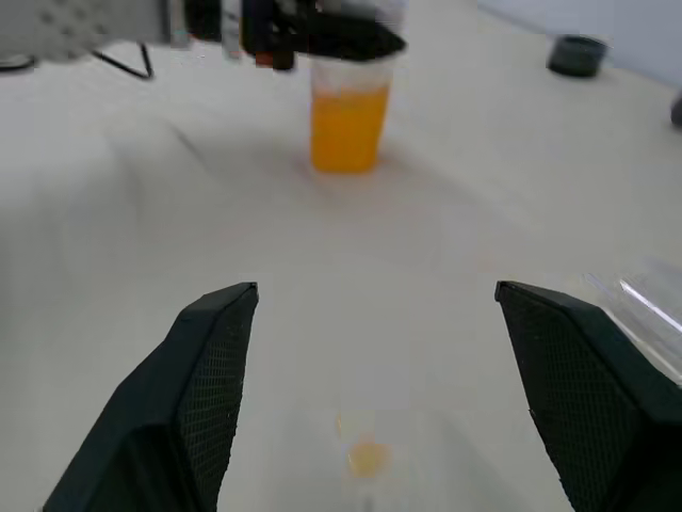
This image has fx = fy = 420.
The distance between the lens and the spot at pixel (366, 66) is 283 mm.
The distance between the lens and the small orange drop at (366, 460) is 183 mm.
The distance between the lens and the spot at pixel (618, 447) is 60 mm.
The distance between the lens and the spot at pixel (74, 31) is 243 mm.
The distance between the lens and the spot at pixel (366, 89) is 296 mm.
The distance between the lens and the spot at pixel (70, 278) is 252 mm.
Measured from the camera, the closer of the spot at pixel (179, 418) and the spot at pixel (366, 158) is the spot at pixel (179, 418).
